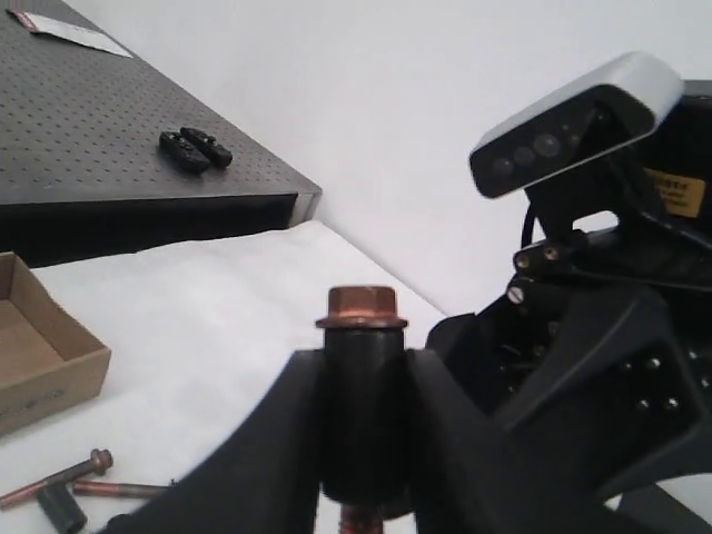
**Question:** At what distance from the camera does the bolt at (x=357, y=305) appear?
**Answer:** It's 11.0cm away.

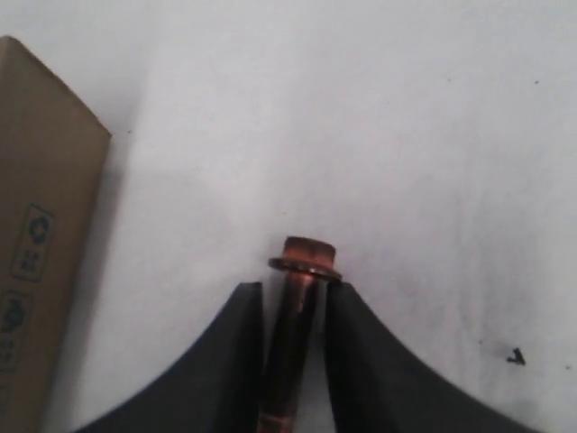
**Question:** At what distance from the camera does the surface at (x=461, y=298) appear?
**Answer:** It's 13.1cm away.

